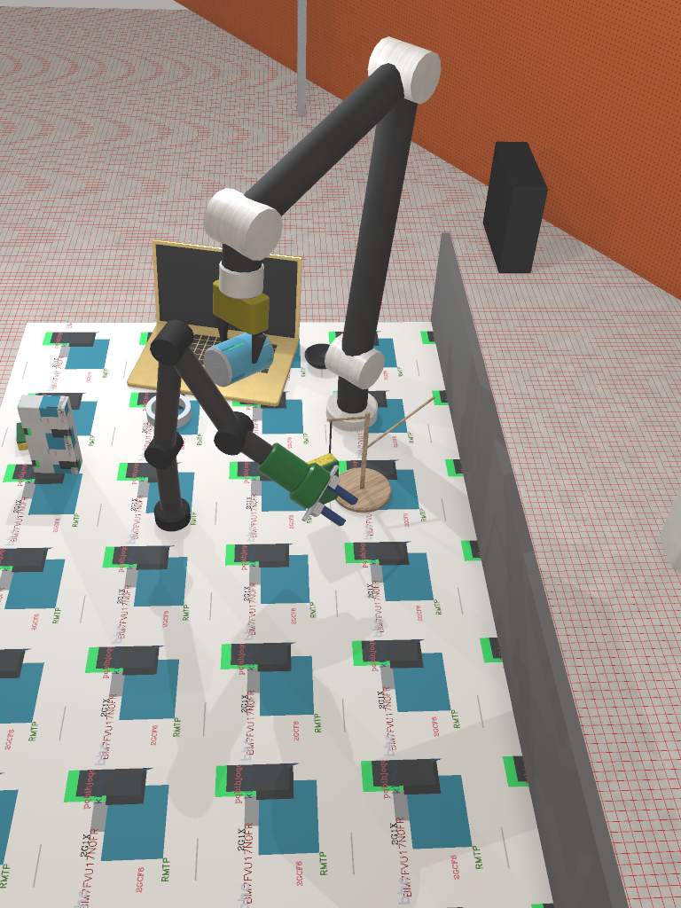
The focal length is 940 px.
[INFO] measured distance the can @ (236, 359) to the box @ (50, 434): 0.5 metres
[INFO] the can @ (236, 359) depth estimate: 1.6 metres
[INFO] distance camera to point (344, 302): 3.6 metres
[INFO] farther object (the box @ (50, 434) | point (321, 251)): point (321, 251)
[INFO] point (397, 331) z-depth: 2.4 metres
